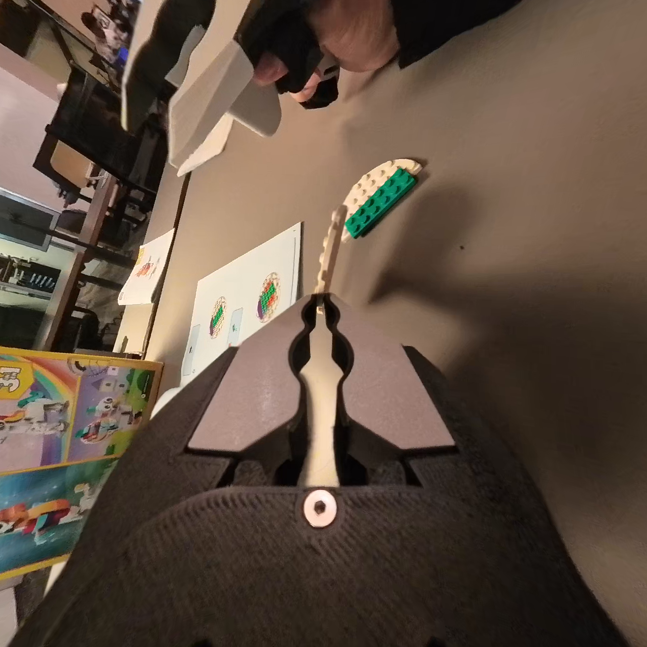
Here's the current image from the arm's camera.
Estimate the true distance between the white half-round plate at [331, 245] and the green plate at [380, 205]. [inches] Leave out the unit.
2.4
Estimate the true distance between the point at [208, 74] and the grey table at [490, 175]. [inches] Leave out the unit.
5.7
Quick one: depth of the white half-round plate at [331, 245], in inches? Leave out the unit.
5.2
